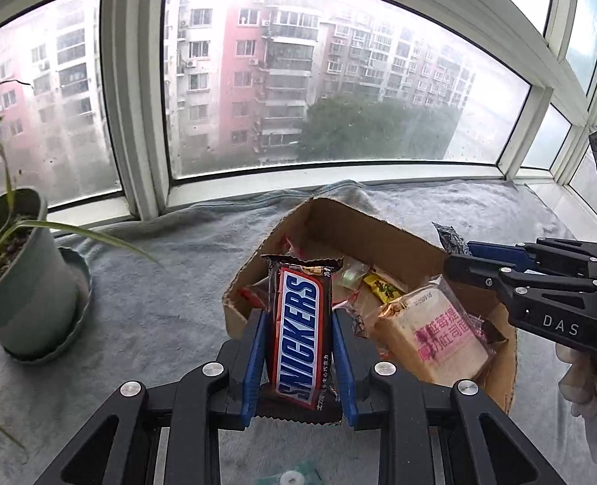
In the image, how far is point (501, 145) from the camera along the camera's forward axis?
23.38 inches

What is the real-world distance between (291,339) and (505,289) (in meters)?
0.11

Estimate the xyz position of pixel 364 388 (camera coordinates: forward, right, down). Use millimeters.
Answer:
(72, 19, 43)

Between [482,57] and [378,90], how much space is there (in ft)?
0.88

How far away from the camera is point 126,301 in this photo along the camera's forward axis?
0.24m

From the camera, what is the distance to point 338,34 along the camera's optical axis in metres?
0.28

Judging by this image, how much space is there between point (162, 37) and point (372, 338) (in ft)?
1.24

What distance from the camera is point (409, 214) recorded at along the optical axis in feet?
1.35

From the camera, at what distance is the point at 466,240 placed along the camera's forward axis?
0.39 m

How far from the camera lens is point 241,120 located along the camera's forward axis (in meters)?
0.33

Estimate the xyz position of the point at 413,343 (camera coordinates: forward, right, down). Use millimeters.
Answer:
(212, 99, 86)

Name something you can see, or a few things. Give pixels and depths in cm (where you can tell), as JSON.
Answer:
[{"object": "potted plant", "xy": [12, 280]}, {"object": "green wrapped mint", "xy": [289, 482], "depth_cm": 14.8}, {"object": "grey cloth", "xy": [160, 298], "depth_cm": 24.9}, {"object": "cardboard box", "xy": [399, 244], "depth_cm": 28.5}, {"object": "black candy packet", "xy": [451, 237], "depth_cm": 19.9}]

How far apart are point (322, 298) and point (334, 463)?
0.16 m

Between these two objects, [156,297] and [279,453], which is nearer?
[279,453]

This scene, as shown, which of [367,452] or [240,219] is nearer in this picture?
[367,452]

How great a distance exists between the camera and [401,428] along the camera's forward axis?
53 millimetres

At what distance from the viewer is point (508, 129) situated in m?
0.55

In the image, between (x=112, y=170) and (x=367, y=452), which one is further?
(x=112, y=170)
